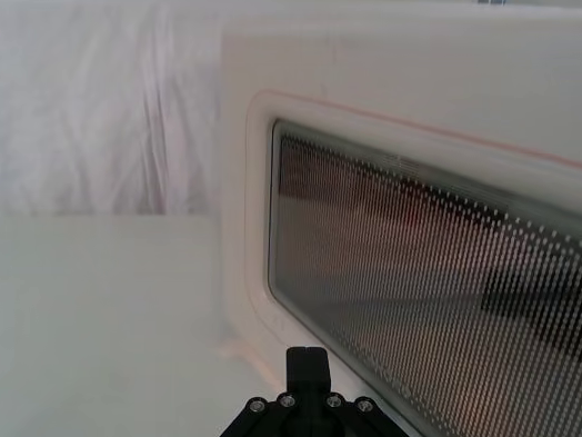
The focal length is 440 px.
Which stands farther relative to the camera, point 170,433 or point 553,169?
point 170,433

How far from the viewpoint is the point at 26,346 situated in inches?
14.63

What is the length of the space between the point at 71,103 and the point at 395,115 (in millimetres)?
594

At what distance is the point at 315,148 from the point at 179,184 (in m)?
0.50

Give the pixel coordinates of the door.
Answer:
(421,270)

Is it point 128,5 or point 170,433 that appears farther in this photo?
point 128,5

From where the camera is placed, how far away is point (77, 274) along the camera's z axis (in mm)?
481

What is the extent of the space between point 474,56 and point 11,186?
0.72m

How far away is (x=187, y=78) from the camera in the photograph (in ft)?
2.09

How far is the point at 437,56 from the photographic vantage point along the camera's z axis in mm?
160

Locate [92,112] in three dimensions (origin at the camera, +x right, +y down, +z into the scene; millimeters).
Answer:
(-295, -157, 639)

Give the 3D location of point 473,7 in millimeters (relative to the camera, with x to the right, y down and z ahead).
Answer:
(278, -322, 661)

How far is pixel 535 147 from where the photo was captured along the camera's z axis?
138mm

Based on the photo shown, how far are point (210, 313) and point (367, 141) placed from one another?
0.28 metres

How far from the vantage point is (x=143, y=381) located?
0.34 m

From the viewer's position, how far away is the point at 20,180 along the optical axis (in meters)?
0.66

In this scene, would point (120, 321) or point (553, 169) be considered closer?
point (553, 169)

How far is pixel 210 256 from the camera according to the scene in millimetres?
530
